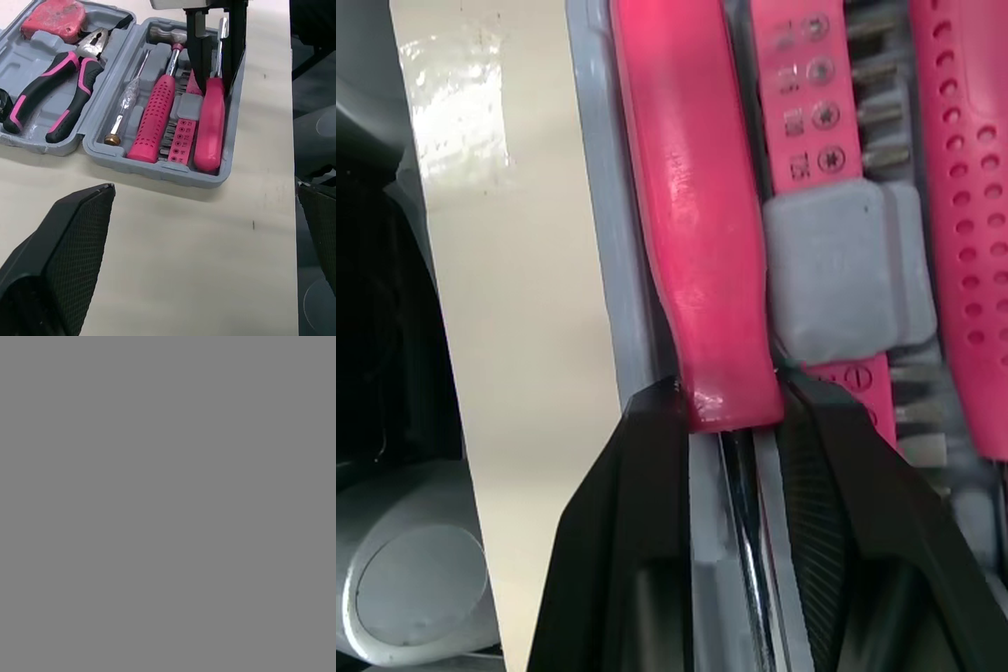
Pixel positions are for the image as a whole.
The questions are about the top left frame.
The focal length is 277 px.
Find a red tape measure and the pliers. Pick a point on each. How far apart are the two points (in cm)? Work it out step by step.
Red tape measure: pixel (52, 17), depth ≈ 29.4 cm
Pliers: pixel (60, 80), depth ≈ 26.1 cm
Offset in the image plane ≈ 8.3 cm
Depth offset = 29.4 - 26.1 = 3.3 cm
Straight-line distance = √(offset in the image plane² + depth offset²) = √(8.3² + 3.3²) = 8.9 cm
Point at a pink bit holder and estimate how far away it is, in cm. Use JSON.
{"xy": [182, 136], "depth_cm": 23.3}
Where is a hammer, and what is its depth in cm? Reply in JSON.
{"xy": [157, 112], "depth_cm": 24.3}
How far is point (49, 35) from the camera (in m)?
0.28
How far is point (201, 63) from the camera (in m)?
0.24
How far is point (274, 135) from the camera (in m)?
0.27
